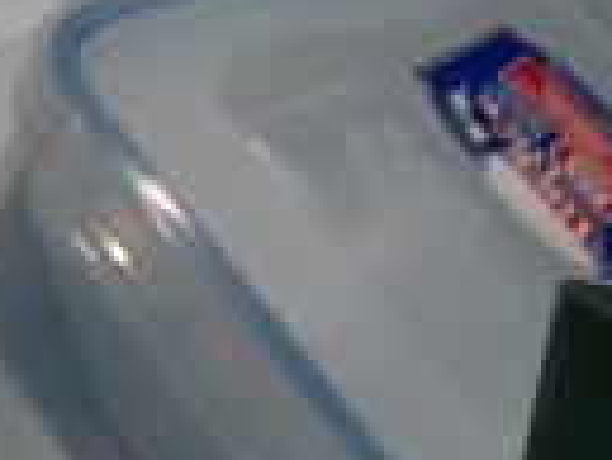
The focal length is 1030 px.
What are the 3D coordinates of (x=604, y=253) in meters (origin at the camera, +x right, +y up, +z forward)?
(0.052, -0.005, 0.204)

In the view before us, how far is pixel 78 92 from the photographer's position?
157 mm

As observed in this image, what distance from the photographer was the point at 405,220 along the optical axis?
0.179 meters

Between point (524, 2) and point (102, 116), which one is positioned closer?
point (102, 116)

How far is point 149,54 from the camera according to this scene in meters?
0.170

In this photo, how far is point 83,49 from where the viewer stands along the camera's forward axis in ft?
0.534

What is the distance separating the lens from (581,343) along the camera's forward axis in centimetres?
10.3

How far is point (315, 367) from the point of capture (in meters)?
0.151

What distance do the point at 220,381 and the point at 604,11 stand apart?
0.161 meters

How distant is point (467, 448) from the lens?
15.8cm

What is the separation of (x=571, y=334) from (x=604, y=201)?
115mm

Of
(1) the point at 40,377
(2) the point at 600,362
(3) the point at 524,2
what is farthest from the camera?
(3) the point at 524,2

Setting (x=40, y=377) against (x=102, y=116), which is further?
(x=40, y=377)

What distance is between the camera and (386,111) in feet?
0.636

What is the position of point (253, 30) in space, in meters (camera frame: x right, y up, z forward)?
(-0.010, 0.034, 0.188)

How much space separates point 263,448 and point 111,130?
0.052 m

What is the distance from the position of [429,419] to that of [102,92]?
0.070 m

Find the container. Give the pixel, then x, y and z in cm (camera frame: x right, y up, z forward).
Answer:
(434, 267), at (2.0, -0.7, 17.6)
